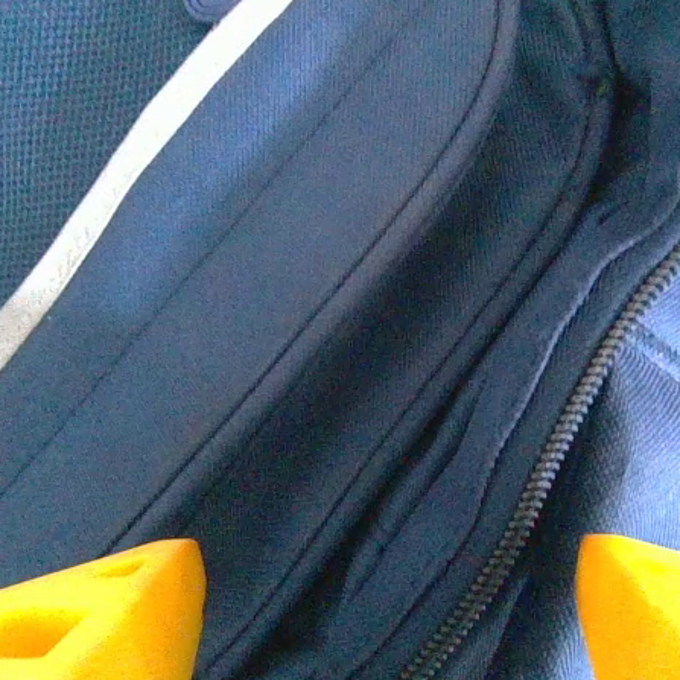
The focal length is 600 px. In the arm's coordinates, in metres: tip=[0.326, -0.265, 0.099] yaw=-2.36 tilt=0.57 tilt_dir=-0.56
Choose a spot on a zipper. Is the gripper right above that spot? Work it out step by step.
Zipper: at (448, 639)
Spot straight below the gripper: (396, 555)
Offset right in the picture ≈ 0.009 m
Offset up in the picture ≈ -0.011 m
Picture right, in the arm's axes = (cos(yaw), sin(yaw)) = (cos(-2.36), sin(-2.36)) = (-0.710, -0.704)
Picture up, in the arm's axes = (-sin(yaw), cos(yaw)) = (0.704, -0.710)
Move = offset right × picture right + offset up × picture up = 0.009 × (-0.710, -0.704) + (-0.011) × (0.704, -0.710) = (-0.014, 0.001) m
Target = tip + move = (0.326, -0.265) + (-0.014, 0.001) = (0.312, -0.264) m
Distance to move = √((-0.014)² + 0.001²) = 0.014 m
Lined up (within 0.02 m)? 0.014 < 0.02, so yes
